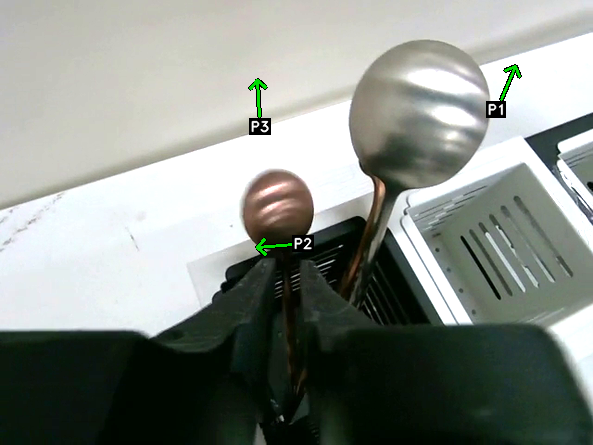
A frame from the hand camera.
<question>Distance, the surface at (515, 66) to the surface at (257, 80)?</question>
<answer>30.2 centimetres</answer>
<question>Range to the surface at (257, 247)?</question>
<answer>16.1 centimetres</answer>
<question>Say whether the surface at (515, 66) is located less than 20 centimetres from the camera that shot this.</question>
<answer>nope</answer>
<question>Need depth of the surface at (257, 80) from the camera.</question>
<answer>29.1 centimetres</answer>
